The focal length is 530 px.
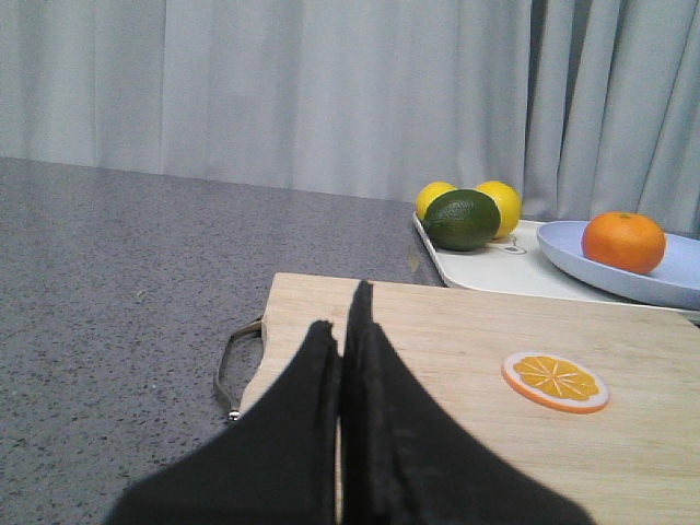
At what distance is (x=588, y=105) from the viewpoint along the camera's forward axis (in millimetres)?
759

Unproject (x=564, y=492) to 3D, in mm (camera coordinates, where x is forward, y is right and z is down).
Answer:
(226, 89, 106)

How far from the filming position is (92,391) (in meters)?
0.275

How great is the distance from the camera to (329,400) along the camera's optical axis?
0.095 metres

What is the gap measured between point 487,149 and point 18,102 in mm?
638

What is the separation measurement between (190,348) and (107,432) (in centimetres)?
8.3

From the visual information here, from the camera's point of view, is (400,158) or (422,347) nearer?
(422,347)

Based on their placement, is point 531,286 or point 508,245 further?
point 508,245

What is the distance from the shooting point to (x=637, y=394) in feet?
1.012

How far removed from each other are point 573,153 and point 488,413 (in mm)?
607

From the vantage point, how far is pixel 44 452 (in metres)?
0.230

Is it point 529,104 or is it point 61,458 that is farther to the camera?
point 529,104

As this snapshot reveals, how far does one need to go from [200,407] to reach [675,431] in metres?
0.243

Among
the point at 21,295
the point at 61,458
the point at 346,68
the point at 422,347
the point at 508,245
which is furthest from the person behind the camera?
the point at 346,68

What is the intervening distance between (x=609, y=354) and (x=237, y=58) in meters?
0.569

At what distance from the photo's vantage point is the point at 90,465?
22.7 cm

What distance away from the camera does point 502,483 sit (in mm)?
63

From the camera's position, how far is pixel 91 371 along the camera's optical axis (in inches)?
11.48

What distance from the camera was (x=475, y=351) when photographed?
332 mm

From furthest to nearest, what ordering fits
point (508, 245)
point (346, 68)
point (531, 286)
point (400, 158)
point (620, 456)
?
point (400, 158)
point (346, 68)
point (508, 245)
point (531, 286)
point (620, 456)

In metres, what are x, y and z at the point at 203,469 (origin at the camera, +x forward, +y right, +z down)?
(0.062, -0.017, 0.027)

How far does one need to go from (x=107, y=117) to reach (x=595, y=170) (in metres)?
0.694

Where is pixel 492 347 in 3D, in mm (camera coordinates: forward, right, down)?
(342, 90, 69)
